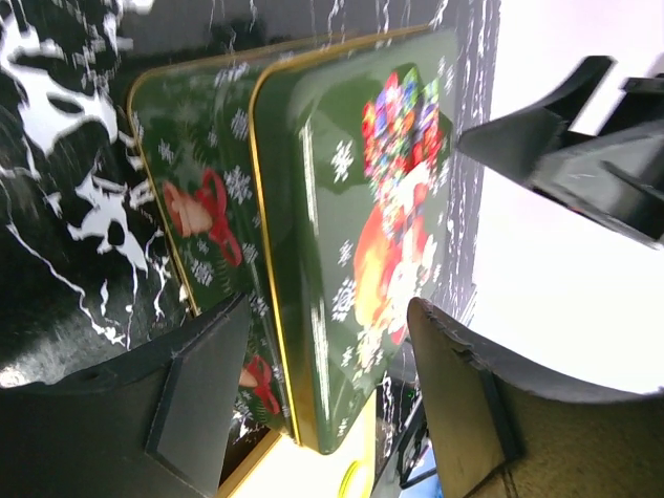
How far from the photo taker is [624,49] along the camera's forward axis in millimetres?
546

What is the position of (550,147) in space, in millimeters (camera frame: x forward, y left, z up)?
(289, -155, 72)

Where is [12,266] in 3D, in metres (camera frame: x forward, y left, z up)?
(0.117, 0.092, -0.005)

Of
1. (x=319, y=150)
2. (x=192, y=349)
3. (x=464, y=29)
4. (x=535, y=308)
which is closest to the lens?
(x=192, y=349)

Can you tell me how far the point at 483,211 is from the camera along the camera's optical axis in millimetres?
719

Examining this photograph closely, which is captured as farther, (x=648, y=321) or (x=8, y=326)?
(x=648, y=321)

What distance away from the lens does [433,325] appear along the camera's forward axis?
0.383ft

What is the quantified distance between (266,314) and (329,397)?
45 mm

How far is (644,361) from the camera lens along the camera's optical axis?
71.4 centimetres

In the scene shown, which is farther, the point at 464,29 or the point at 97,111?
the point at 464,29

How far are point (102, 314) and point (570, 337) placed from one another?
836 millimetres

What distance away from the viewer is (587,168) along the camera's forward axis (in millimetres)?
204

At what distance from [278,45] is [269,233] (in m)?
0.11

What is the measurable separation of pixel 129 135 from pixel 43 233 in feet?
0.14

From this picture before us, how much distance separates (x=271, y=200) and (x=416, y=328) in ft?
0.21

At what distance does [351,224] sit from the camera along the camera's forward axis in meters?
0.14

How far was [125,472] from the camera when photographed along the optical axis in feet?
0.22

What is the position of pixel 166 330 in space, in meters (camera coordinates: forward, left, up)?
(0.169, 0.069, -0.034)

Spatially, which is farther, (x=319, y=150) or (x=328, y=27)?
(x=328, y=27)

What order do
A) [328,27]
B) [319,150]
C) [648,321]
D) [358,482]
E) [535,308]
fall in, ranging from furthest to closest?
[535,308] > [648,321] > [358,482] > [328,27] > [319,150]

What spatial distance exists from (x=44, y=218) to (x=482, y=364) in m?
0.13

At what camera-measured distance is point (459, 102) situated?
18.35 inches

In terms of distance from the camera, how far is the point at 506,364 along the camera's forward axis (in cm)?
8.5
